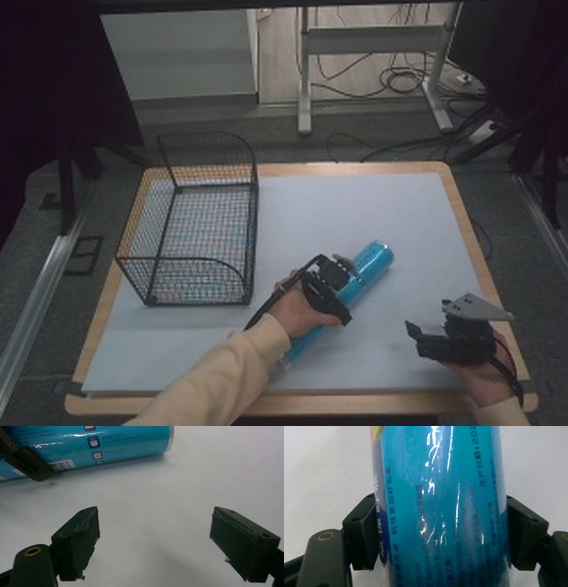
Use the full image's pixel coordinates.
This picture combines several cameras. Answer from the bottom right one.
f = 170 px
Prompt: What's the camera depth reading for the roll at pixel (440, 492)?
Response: About 5.4 centimeters.

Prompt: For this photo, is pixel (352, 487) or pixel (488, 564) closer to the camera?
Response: It looks like pixel (488, 564) is nearer.

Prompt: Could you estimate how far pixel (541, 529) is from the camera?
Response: Approximately 6.8 centimeters.

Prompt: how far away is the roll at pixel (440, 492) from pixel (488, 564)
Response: Estimated: 3.0 centimeters.

